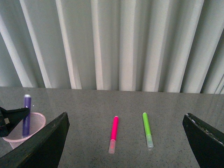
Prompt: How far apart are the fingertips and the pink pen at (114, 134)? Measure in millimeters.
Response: Distance is 331mm.

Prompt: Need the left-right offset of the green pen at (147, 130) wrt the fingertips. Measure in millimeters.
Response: Roughly 98mm to the right.

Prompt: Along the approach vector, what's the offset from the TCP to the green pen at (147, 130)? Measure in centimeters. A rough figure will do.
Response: 22cm ahead.

